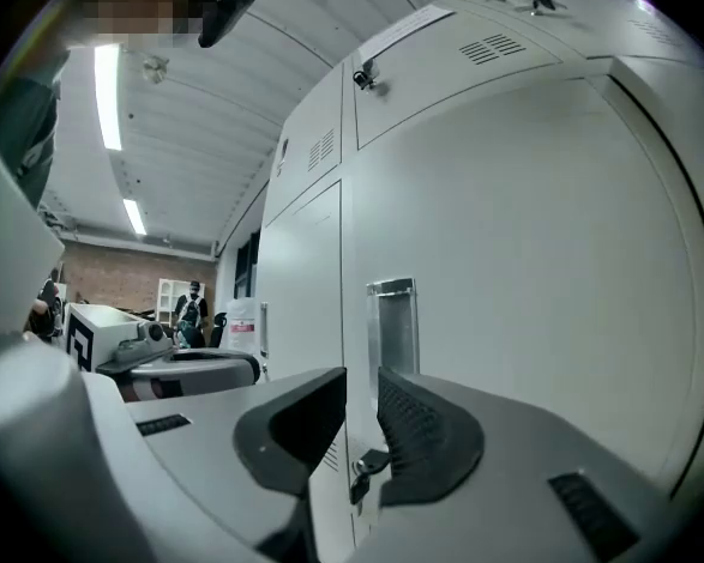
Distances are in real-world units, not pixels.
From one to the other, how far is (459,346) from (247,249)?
3.740 meters

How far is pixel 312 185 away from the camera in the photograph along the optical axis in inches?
10.37

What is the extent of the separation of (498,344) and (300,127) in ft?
1.793

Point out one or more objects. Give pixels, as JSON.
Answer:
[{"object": "small lock latch", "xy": [365, 465]}]

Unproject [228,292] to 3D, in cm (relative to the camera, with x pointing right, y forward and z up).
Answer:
(-251.2, 330.7, -23.9)

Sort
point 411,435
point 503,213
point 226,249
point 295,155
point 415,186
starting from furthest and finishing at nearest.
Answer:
point 226,249, point 295,155, point 415,186, point 503,213, point 411,435

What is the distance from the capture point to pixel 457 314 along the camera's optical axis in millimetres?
131

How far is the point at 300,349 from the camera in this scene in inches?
9.70

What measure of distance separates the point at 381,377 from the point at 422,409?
0.037 meters

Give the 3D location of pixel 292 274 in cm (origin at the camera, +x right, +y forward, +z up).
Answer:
(-9.3, 27.3, 1.0)

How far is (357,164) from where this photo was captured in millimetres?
196

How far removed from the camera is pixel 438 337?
0.139 metres

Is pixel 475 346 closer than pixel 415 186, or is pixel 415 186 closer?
pixel 475 346

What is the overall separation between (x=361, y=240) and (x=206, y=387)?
0.190m

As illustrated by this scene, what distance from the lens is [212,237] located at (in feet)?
10.942

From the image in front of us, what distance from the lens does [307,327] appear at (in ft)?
0.780

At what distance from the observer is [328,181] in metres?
0.234

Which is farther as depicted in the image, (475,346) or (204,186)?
(204,186)
